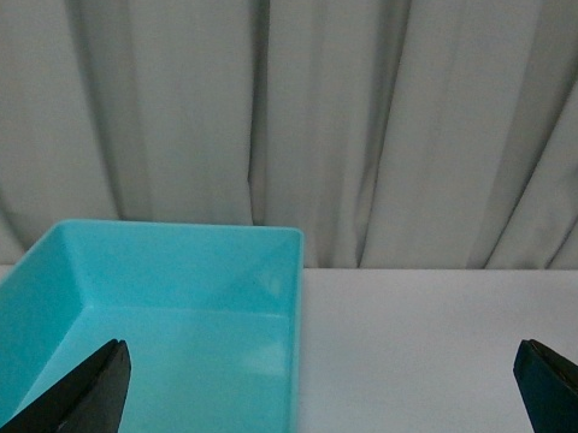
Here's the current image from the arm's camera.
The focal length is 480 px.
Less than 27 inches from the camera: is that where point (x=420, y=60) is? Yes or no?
Yes
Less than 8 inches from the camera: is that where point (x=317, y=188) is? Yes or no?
No
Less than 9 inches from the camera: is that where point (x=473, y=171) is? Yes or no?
No
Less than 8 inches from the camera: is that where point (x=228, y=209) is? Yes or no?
No
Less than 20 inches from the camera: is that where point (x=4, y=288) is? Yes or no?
Yes
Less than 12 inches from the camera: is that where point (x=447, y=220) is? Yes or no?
No
